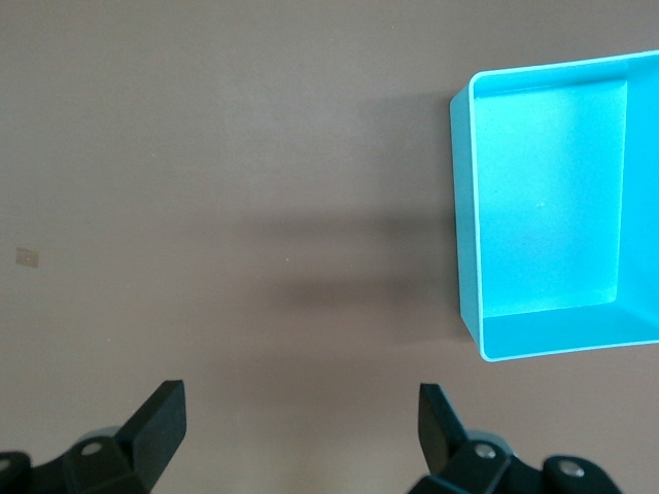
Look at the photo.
Work out which of the surface at (636, 329) and the surface at (568, 429) is closer to the camera.
Answer:
I'd say the surface at (636, 329).
Does the surface at (359, 439) or the surface at (517, 167) sit farther from the camera?
Answer:
The surface at (359, 439) is farther.
How far into the scene is the surface at (394, 392), counting from the camera in millimetres?
Answer:
582 mm, roughly.
Give me the range from the camera to the surface at (313, 240). (Unit: millimetres)
Answer:
Somewhere near 532 mm.
the depth at the surface at (191, 257) in millimetres?
Answer:
Estimated at 536 mm.
Next, the distance between the surface at (568, 429) and the surface at (359, 439). (Unit: millimetres)
Answer:
The distance is about 317 mm.
